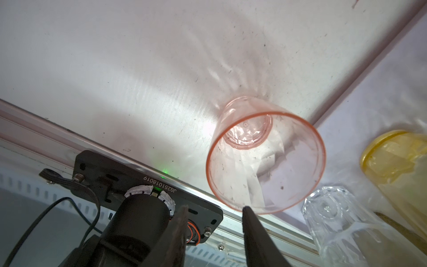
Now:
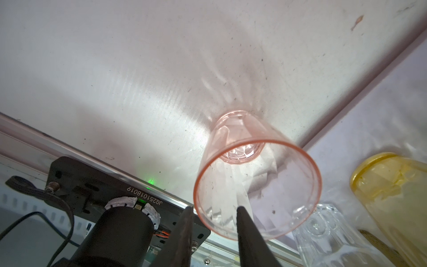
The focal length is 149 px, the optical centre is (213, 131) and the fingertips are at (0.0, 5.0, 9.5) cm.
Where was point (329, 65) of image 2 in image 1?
[331, 44]
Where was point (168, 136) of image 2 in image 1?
[178, 126]
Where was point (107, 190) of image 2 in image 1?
[125, 180]
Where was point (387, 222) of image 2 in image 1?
[401, 198]
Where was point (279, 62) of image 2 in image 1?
[281, 46]
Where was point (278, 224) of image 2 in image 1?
[286, 198]
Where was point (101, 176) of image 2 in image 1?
[119, 166]
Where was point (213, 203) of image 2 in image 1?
[225, 182]
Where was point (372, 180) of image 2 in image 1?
[383, 159]
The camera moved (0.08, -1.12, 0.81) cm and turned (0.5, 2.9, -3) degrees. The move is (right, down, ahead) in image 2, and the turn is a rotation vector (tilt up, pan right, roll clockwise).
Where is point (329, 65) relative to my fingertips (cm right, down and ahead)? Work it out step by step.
Same point in image 1: (331, 44)
Lens distortion: small, but non-square pixels can throw off triangulation
Estimated depth ≈ 13.0 cm
Right of the camera ≈ 10.1 cm
Down from the camera ≈ -5.4 cm
Offset = (right, down, depth) - fingertips = (10.1, -5.4, 13.0) - (0.0, 5.0, 9.5) = (10.1, -10.4, 3.5) cm
Would closing now pinch that exact spot? no
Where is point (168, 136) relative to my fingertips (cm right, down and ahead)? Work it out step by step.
Same point in image 1: (178, 126)
Lens distortion: small
Without the rotation = (178, 126) rotated by (-0.5, -2.9, 3) degrees = (170, 125)
Shift in y = 125 - 136 = -11 px
Pixels from centre = 125 - 131 = -6 px
Depth = (focal length · move down - pixels from centre · move ahead) / shift = (149 · (-1.12) - (-6) · 0.81) / (-11) = (-166.88 - (-4.86)) / (-11) = -162.02 / (-11) = 14.7 cm
Right of the camera = (x - centre x) · depth / focal length = (168 - 213) · 14.7 / 149 = -4.4 cm
Down from the camera = (y - centre y) · depth / focal length = (136 - 131) · 14.7 / 149 = 0.5 cm
Offset = (right, down, depth) - fingertips = (-4.4, 0.5, 14.7) - (0.0, 5.0, 9.5) = (-4.4, -4.5, 5.2) cm
Would closing now pinch that exact spot? no
